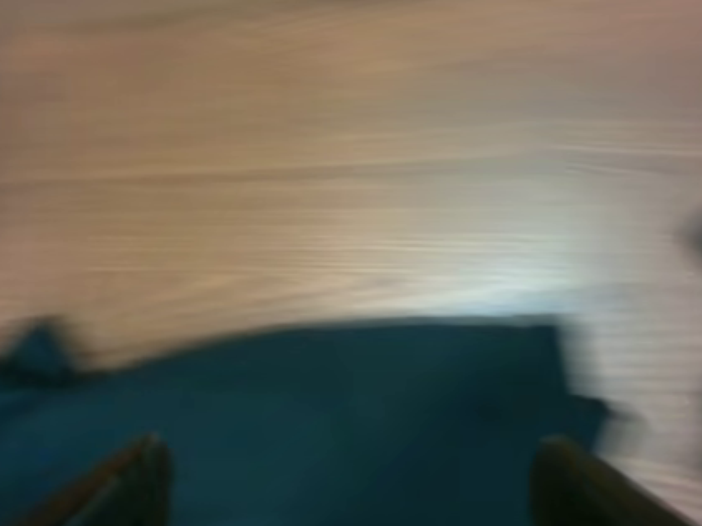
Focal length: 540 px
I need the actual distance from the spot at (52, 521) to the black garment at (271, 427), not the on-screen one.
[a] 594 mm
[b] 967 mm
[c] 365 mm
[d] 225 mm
c

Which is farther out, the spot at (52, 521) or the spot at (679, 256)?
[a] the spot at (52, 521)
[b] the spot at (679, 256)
b

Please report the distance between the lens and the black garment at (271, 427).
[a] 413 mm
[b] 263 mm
a

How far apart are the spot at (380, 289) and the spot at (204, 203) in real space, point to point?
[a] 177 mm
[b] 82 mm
a

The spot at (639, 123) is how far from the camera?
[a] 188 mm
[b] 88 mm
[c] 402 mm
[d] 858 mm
c

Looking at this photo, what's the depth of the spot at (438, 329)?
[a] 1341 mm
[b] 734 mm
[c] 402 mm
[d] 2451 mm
c

